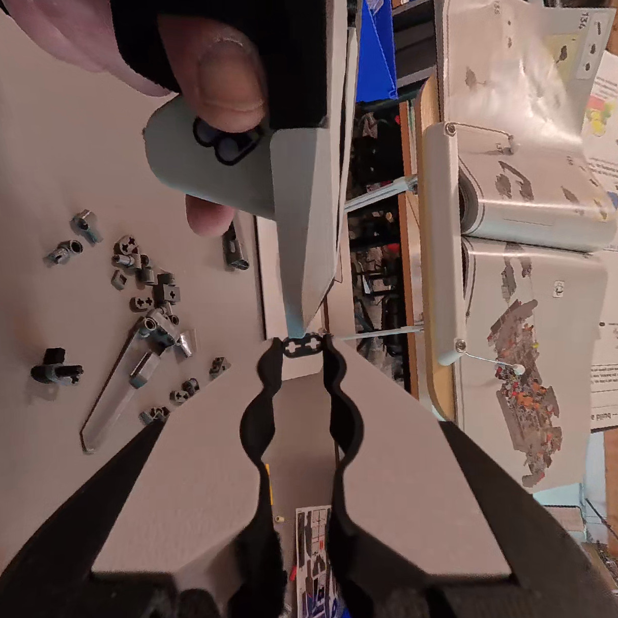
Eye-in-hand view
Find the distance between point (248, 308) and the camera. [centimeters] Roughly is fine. 38 centimeters
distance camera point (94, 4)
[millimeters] 134 millimeters
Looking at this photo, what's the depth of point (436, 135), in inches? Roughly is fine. 16 inches
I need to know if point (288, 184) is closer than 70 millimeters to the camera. no
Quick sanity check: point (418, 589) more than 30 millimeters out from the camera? yes
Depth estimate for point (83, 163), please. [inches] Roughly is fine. 9 inches
